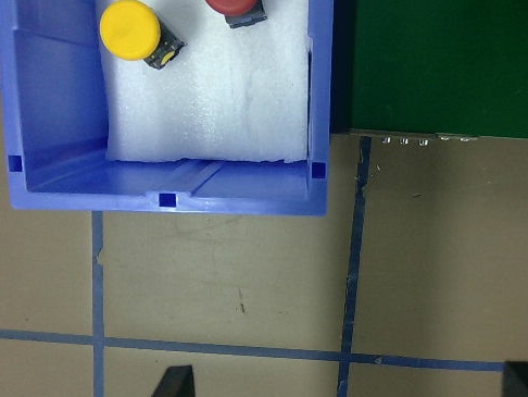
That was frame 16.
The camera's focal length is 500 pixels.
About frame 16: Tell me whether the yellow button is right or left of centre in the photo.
left
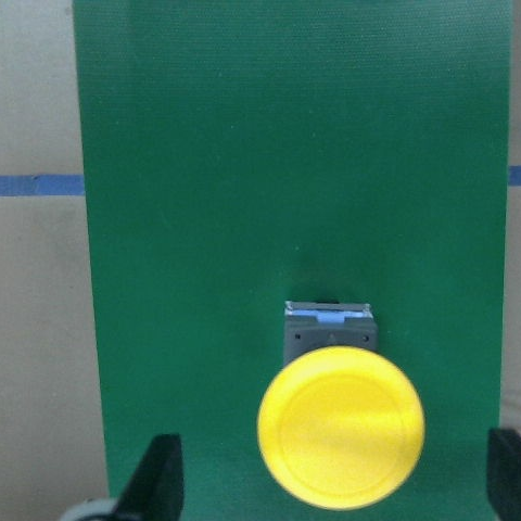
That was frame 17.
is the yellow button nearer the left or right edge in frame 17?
right
